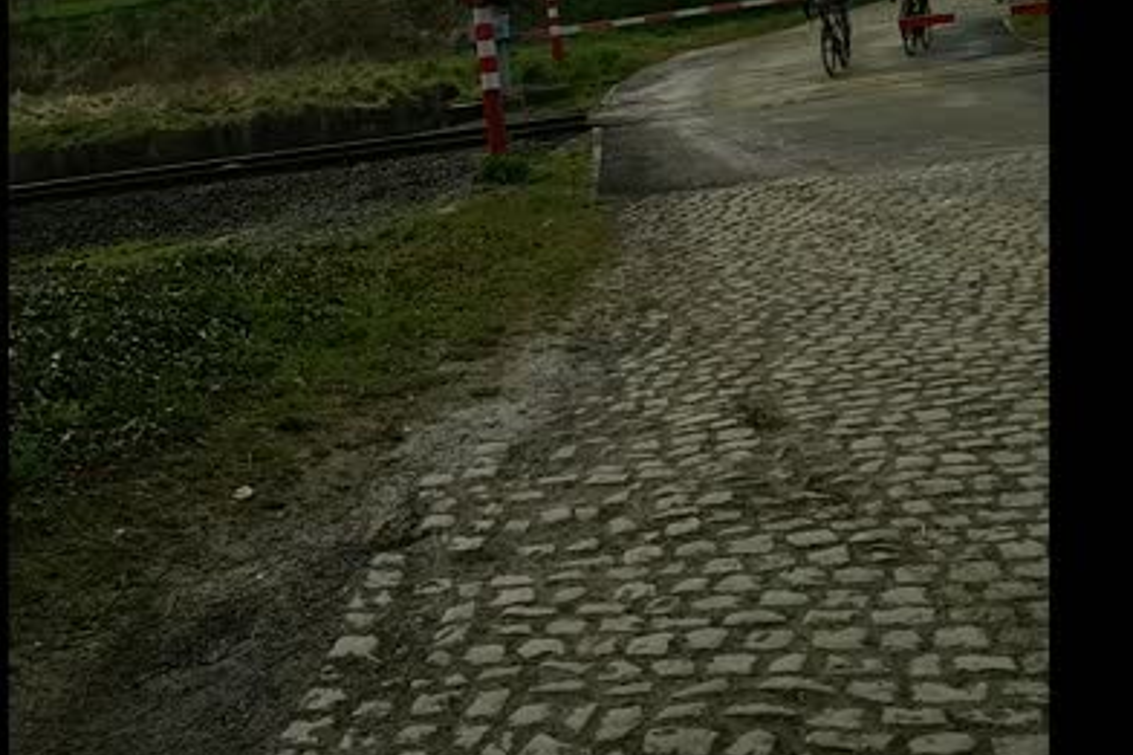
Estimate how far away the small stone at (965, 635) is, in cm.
322.9
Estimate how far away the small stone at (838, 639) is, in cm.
326.8
